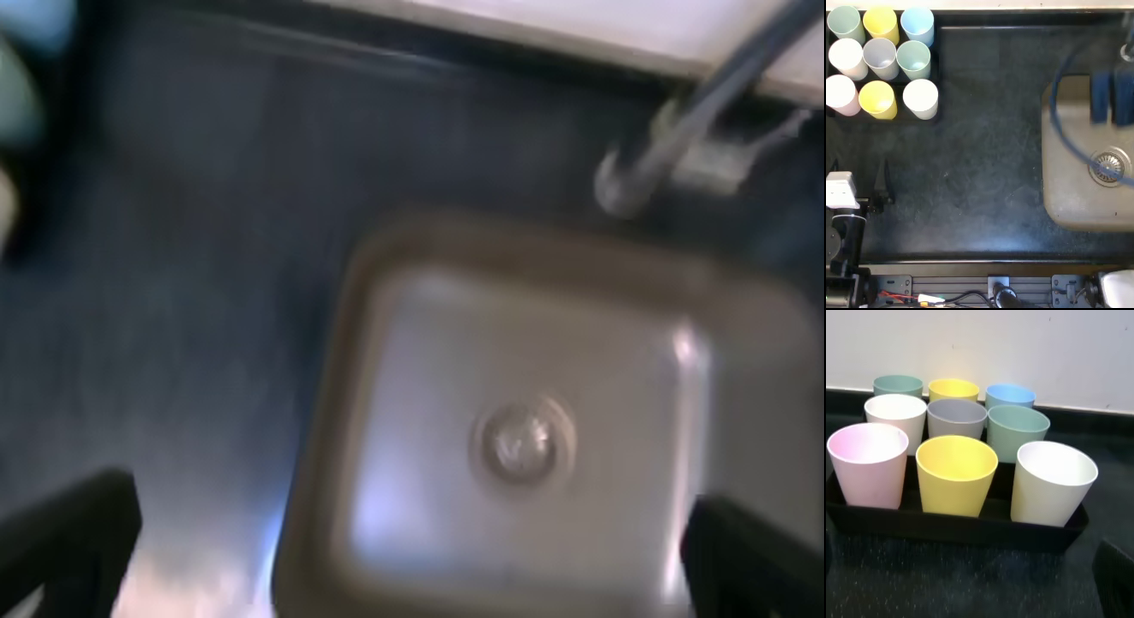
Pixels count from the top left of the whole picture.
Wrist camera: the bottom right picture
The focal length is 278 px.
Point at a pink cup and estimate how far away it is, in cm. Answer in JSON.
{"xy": [866, 464], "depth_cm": 24.0}
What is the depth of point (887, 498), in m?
0.280
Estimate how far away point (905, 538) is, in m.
0.286
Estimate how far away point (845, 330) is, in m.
0.422
